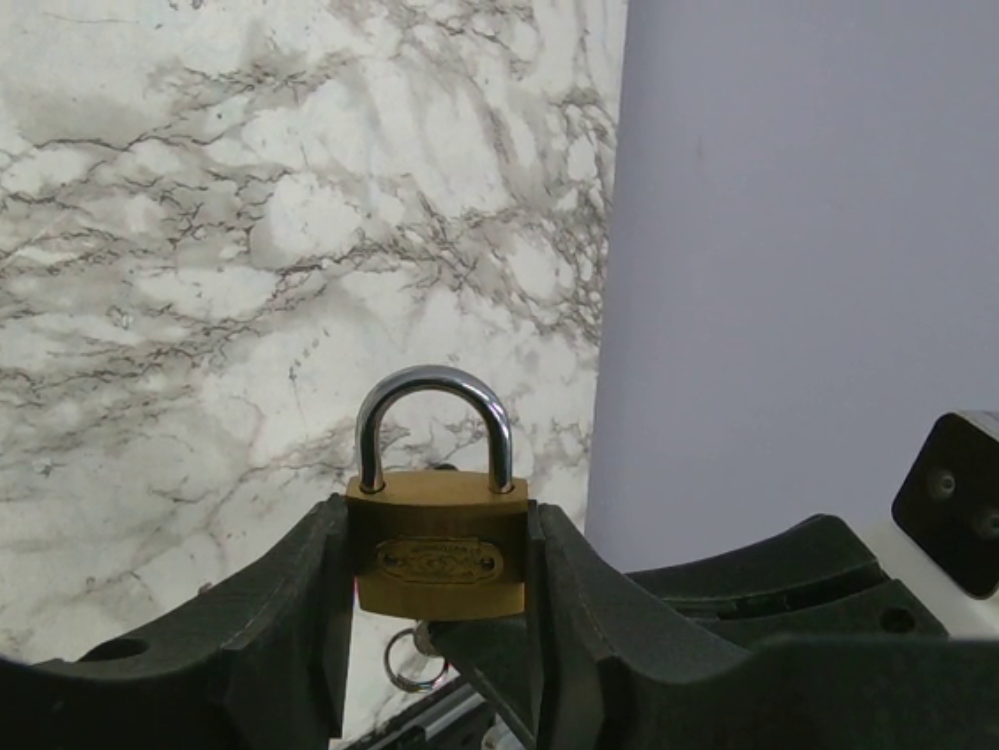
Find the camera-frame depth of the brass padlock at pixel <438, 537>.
14 cm
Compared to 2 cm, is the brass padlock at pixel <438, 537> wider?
Yes
